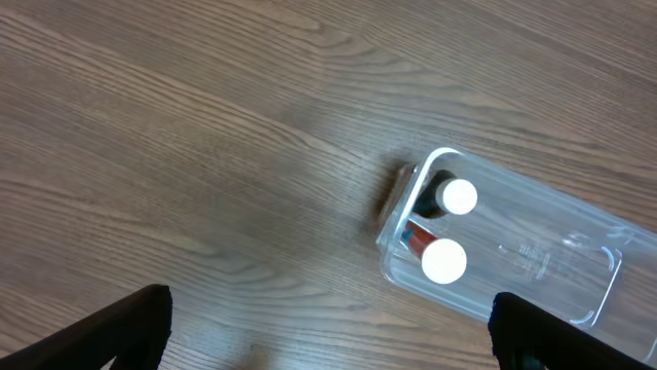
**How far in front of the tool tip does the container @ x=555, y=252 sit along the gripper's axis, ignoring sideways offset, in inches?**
10.2 in.

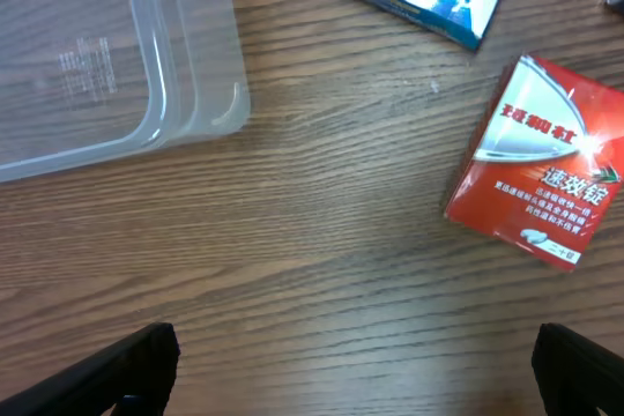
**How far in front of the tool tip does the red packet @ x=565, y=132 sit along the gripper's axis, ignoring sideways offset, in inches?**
4.1 in.

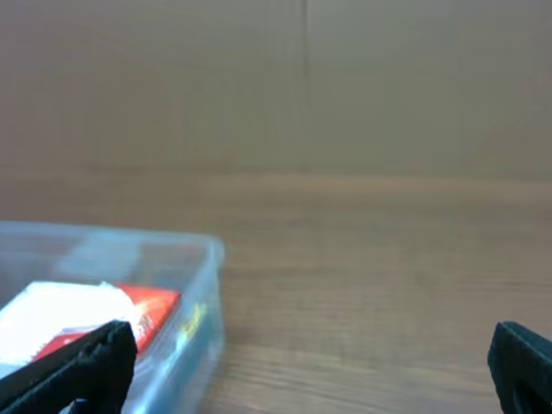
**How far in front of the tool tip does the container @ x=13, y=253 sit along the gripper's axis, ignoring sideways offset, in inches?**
9.1 in.

